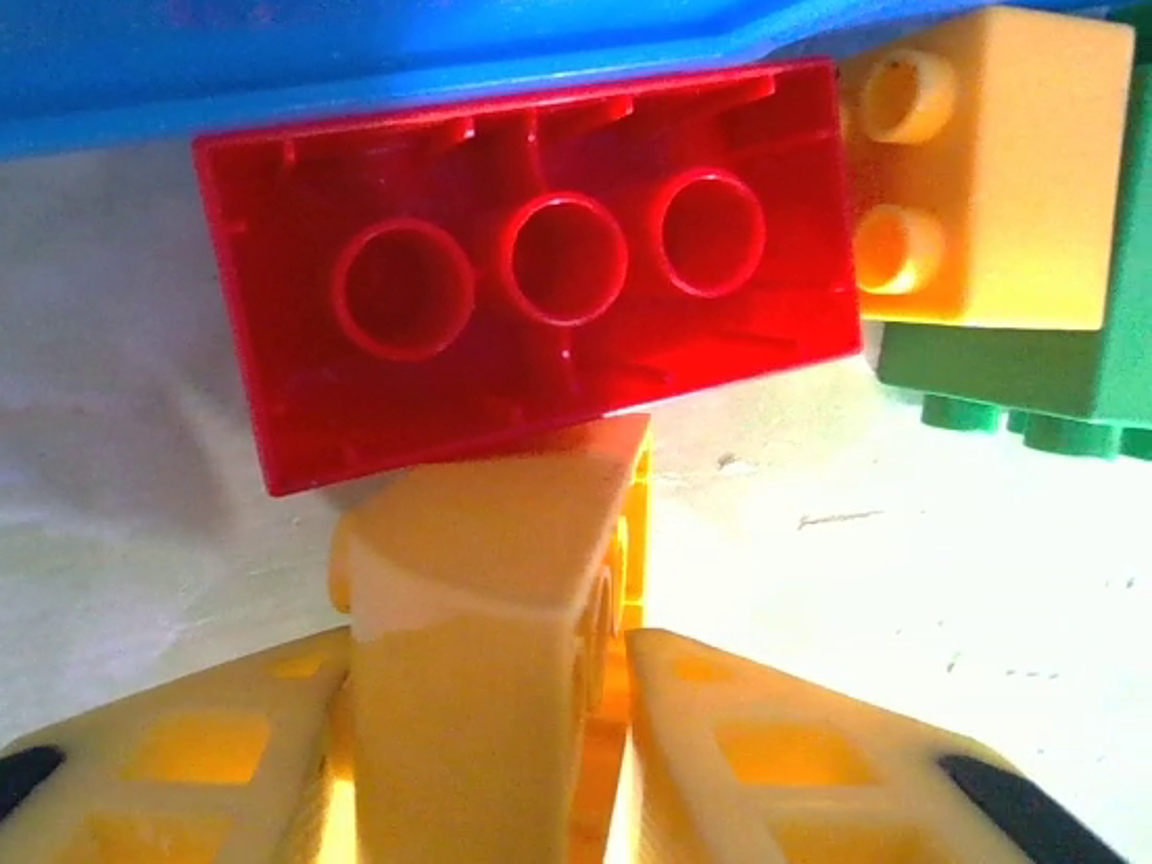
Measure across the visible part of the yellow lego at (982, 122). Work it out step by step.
Actual size: about 3.1 cm
Endpoints: (969, 323), (990, 9)
Apparent size = sqrt((990 - 969)^2 + (323 - 9)^2) = 315 px
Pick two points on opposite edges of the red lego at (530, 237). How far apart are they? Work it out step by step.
Actual size: about 3.2 cm
Endpoints: (512, 99), (556, 425)
Apparent size = sqrt((556 - 512)^2 + (425 - 99)^2) = 329 px
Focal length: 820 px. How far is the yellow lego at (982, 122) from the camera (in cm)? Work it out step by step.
Depth = focal length * actual size / apparent size = 820 * 3.1 / 315 = 8.1 cm
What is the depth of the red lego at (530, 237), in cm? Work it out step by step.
Depth = focal length * actual size / apparent size = 820 * 3.2 / 329 = 8.0 cm
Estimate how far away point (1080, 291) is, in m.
0.085
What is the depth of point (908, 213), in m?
0.084
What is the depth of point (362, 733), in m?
0.064
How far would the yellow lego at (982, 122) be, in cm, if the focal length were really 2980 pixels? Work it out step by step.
Depth = focal length * actual size / apparent size = 2980 * 3.1 / 315 = 29.3 cm
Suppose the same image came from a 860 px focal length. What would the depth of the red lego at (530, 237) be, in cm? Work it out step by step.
Depth = focal length * actual size / apparent size = 860 * 3.2 / 329 = 8.4 cm
